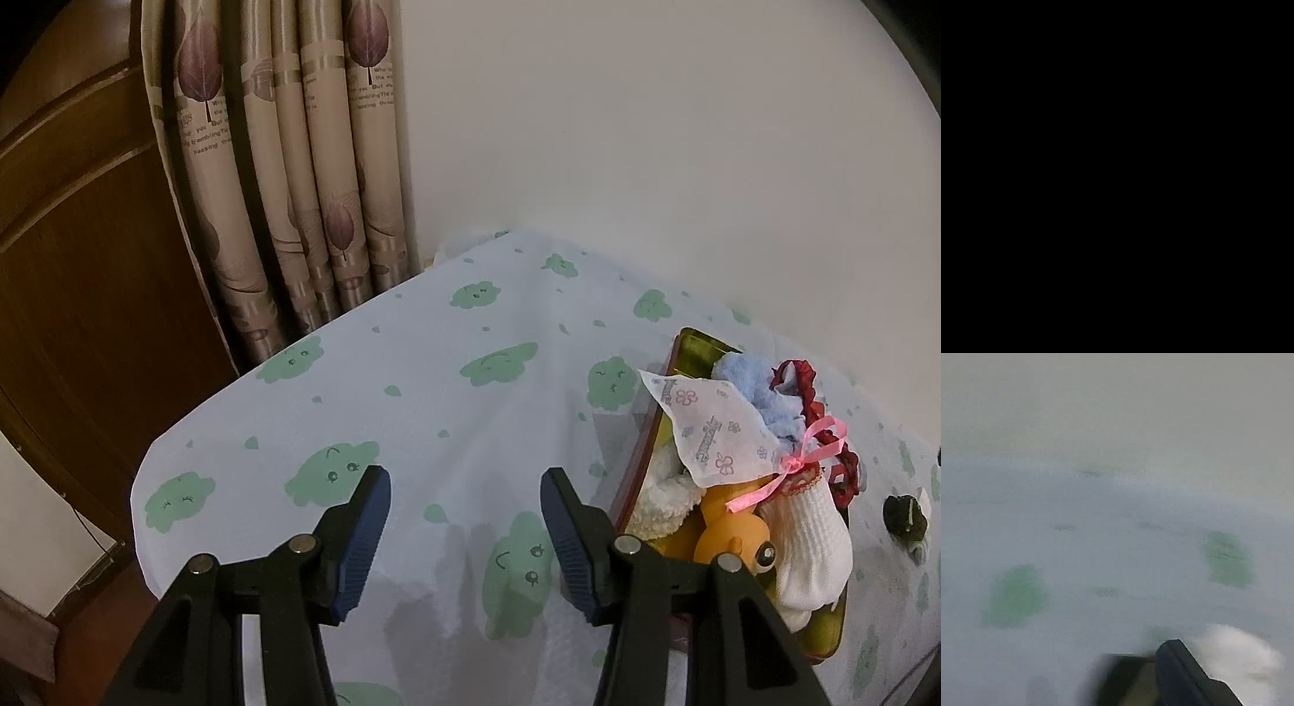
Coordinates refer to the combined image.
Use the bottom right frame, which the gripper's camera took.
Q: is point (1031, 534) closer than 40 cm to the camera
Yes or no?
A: yes
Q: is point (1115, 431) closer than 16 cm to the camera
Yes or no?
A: no
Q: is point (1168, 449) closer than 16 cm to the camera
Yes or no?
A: no
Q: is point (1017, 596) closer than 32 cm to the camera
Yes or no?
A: yes
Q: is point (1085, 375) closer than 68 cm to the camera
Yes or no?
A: yes
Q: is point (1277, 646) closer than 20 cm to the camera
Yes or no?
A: no
